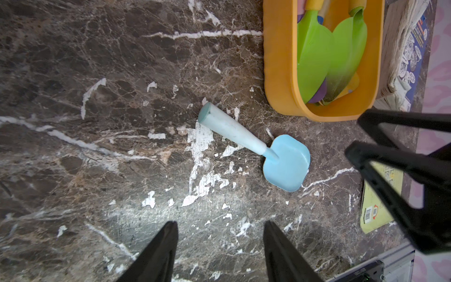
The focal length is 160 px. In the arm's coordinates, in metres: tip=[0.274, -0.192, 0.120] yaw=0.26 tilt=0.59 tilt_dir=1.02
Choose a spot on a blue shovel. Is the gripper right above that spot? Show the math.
Blue shovel: at (287, 162)
Spot straight below the gripper: (182, 178)
Gap right in the picture ≈ 0.153 m
Gap up in the picture ≈ 0.008 m
Picture right, in the arm's axes = (cos(yaw), sin(yaw)) = (cos(0.26), sin(0.26)) = (0.966, 0.257)
Picture up, in the arm's axes = (-sin(yaw), cos(yaw)) = (-0.257, 0.966)
Move = gap right * picture right + gap up * picture up = 0.153 * (0.966, 0.257) + 0.008 * (-0.257, 0.966) = (0.146, 0.047) m
Target = tip + move = (0.274, -0.192) + (0.146, 0.047) = (0.420, -0.145) m
Distance to move = sqrt(0.146^2 + 0.047^2) = 0.153 m
Lined up (within 0.02 m)? 0.153 >= 0.02, so no
